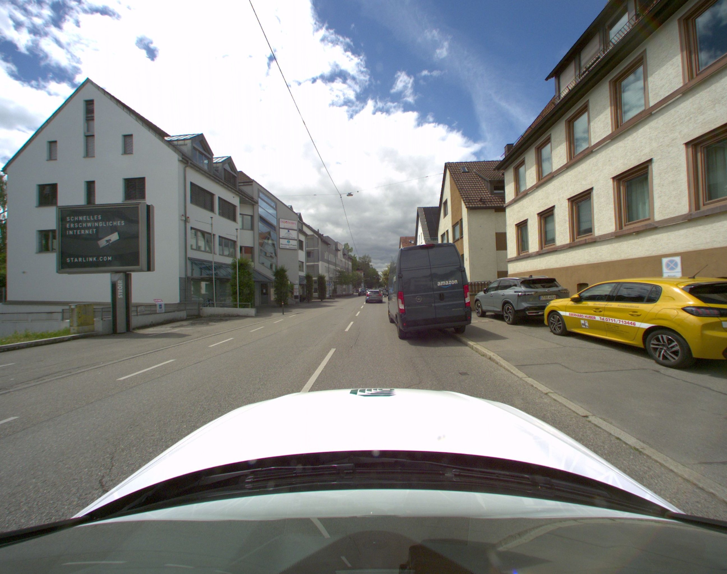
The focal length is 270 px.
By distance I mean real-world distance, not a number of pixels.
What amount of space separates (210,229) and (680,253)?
977 inches

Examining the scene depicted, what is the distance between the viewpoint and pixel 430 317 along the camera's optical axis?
7489mm

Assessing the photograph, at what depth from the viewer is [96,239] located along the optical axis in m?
11.4

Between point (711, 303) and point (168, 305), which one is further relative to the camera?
point (168, 305)

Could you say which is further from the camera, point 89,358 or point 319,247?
point 319,247

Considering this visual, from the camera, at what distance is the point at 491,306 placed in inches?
414

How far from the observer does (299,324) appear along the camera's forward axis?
1297cm

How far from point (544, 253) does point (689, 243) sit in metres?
5.17

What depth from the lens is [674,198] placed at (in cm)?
641

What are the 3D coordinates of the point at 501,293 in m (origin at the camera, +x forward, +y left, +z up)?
(9.80, -4.78, -0.27)

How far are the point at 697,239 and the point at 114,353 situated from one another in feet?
48.2

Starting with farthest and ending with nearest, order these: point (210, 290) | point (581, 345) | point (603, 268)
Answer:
1. point (210, 290)
2. point (603, 268)
3. point (581, 345)

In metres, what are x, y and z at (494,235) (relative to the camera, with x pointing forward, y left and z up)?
(20.16, -9.36, 3.63)

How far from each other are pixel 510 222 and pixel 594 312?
939cm

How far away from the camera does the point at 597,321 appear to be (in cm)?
580

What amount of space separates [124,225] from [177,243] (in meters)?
7.11

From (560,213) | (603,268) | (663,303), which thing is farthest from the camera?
(560,213)

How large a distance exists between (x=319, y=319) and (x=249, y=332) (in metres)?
4.87

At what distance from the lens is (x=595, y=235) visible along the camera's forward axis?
866cm

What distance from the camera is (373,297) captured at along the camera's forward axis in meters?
29.3

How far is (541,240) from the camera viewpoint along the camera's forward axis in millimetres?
11570

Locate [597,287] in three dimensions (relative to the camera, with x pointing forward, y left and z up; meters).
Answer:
(6.02, -5.08, -0.04)

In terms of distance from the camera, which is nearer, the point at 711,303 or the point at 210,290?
the point at 711,303
